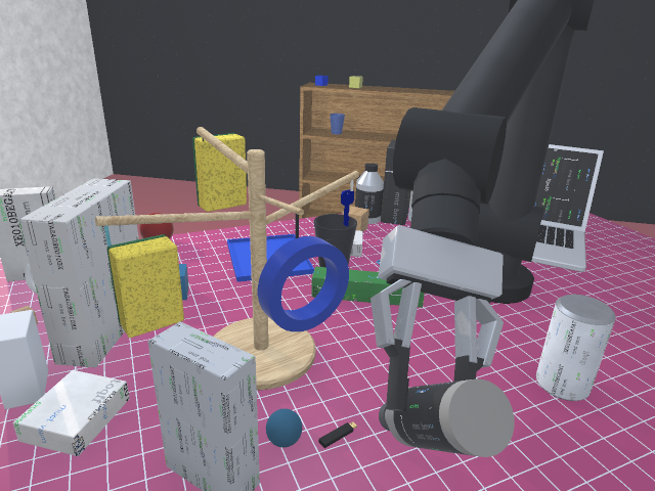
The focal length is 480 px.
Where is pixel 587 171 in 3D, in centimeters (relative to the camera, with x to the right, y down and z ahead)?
(60.1, -17.1, 110.2)

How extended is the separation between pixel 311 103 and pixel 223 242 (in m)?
1.799

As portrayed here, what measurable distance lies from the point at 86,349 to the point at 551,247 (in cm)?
88.7

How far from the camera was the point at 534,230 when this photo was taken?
0.760 meters

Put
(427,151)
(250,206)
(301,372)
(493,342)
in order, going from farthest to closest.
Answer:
(301,372) → (250,206) → (427,151) → (493,342)

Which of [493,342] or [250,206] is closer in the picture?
[493,342]

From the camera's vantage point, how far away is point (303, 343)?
2.205 feet

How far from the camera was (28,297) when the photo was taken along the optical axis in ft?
2.567

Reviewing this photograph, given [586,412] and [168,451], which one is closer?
[168,451]

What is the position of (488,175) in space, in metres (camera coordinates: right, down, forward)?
(0.164, -0.071, 0.485)

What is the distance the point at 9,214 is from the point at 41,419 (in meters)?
0.420

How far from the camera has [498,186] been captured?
2.525 ft

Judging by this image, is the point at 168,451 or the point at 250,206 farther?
the point at 250,206

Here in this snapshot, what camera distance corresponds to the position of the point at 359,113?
259.9cm

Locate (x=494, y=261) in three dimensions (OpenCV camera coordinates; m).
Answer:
(0.170, 0.016, 0.485)

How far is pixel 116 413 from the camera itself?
0.557 metres

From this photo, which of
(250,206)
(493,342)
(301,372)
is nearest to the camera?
(493,342)

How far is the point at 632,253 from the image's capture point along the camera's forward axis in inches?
40.38

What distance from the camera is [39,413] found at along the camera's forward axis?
0.518m

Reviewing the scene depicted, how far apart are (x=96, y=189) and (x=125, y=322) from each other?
0.243 metres

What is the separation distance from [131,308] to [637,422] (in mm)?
598

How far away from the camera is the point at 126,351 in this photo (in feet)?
2.178

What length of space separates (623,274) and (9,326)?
3.340ft
